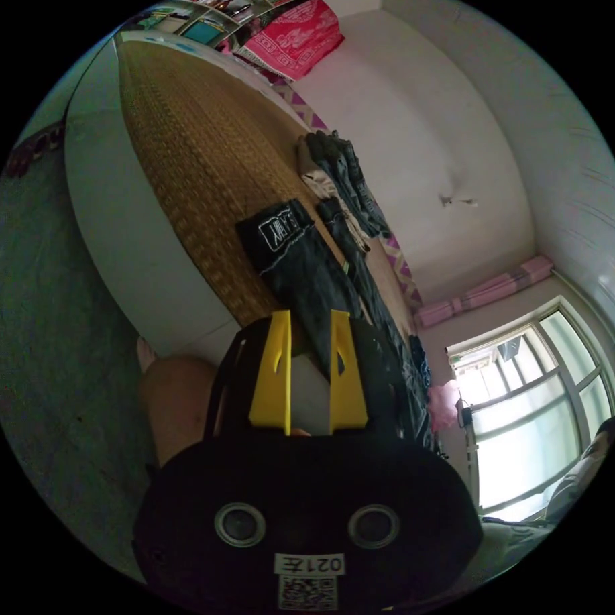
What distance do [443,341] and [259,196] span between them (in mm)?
2389

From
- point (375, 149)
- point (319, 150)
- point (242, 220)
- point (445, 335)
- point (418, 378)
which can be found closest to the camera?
point (242, 220)

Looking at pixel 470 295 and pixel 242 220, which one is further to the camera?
pixel 470 295

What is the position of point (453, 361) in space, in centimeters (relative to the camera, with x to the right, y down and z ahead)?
(162.4, 60.2, 169.0)

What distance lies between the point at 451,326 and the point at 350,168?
2.268 metres

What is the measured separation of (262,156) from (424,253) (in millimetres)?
2379

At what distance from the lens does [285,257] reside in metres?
0.205

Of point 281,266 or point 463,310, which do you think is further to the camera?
point 463,310

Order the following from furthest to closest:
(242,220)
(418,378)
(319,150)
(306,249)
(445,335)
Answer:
(445,335) > (418,378) > (319,150) > (306,249) > (242,220)

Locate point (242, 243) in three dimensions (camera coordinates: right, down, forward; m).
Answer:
(-0.066, -0.064, 0.181)

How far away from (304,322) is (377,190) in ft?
7.322

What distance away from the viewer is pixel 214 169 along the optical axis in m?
0.176

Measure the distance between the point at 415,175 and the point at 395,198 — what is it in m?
0.358

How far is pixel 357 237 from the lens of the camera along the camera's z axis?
0.638m

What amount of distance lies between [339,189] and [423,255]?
210.6 centimetres

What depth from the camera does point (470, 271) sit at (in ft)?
6.348

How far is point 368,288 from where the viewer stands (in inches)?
21.72

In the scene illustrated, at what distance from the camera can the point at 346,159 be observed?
1.441 feet

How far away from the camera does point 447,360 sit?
5.509ft

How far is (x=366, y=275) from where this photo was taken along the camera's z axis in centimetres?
57.6

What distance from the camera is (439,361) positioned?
173.1 cm

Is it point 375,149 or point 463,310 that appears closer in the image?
point 375,149

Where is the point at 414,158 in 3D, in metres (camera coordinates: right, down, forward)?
(1.112, -1.574, 1.438)
